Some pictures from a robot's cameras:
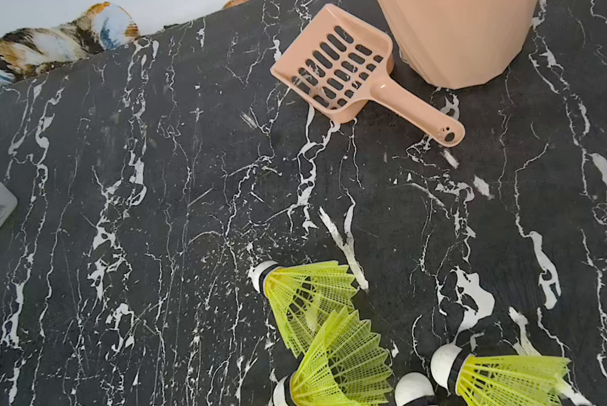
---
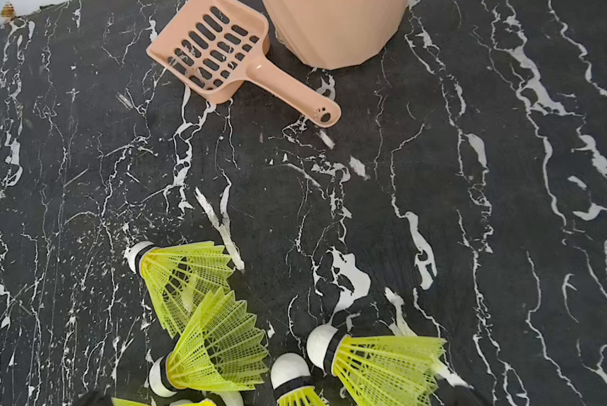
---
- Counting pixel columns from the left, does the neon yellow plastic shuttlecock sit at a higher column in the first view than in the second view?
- yes
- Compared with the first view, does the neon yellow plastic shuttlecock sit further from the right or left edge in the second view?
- right
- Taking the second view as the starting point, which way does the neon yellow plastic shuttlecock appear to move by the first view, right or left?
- right
